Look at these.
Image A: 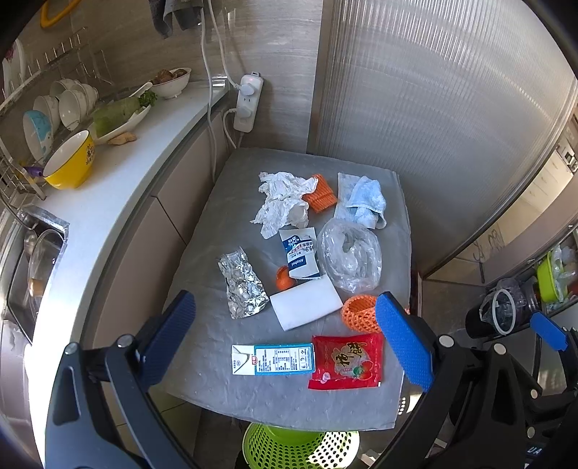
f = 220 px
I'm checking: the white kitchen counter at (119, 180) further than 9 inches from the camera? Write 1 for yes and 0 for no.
1
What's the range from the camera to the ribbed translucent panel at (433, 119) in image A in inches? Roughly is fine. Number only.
16
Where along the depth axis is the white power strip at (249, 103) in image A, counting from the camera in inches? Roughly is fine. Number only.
19
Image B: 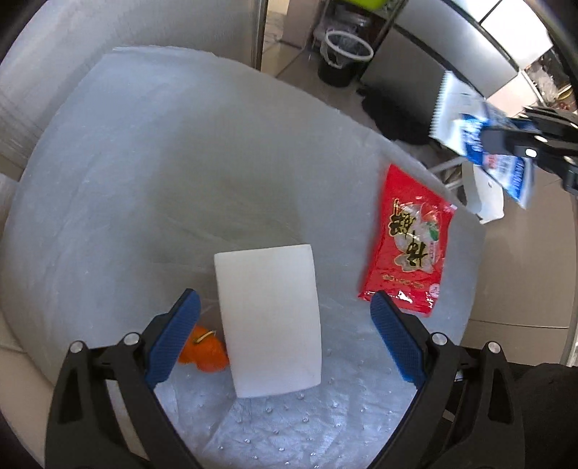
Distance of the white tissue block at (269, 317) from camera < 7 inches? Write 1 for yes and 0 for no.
1
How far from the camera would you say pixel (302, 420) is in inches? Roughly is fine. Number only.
5
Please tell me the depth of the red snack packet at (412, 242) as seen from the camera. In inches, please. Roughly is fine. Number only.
6
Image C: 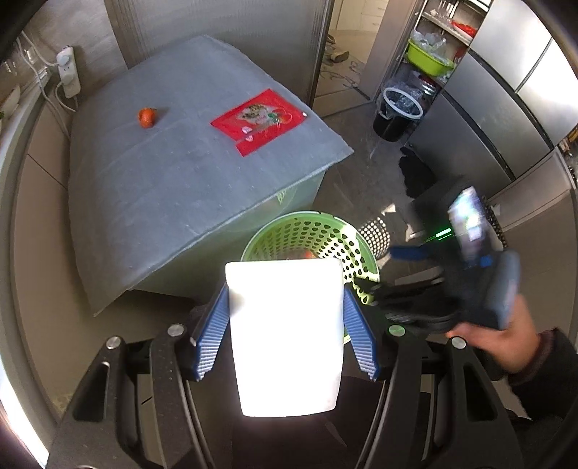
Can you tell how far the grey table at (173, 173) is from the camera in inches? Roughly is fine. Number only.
10
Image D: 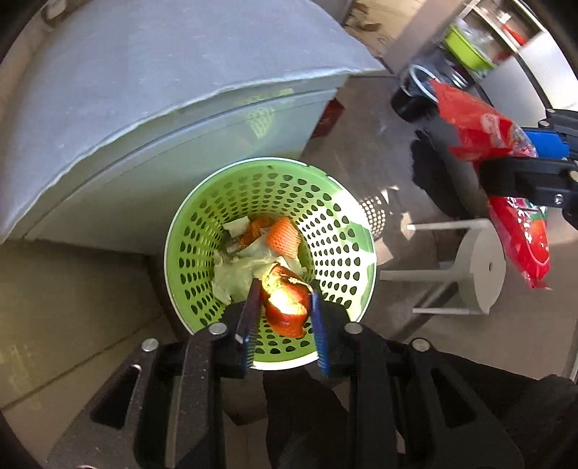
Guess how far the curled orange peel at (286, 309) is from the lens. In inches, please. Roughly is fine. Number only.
4
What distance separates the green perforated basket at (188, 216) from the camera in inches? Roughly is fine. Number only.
10
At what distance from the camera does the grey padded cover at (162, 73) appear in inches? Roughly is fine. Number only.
4
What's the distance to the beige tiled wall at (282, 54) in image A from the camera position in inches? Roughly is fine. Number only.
15
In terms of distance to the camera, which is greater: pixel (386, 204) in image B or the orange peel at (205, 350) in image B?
pixel (386, 204) in image B
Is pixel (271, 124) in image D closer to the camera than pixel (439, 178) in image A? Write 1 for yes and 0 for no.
1
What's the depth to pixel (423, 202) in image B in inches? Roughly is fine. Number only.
7
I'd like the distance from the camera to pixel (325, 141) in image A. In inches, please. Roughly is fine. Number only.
22
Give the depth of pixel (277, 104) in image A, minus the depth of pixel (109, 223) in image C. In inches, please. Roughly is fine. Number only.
10
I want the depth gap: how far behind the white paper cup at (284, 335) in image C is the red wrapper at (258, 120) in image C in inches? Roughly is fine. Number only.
7
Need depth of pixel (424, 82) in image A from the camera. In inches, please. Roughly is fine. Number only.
13
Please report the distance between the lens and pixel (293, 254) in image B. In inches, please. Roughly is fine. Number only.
5
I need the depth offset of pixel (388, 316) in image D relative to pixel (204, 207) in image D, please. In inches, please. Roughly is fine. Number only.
22
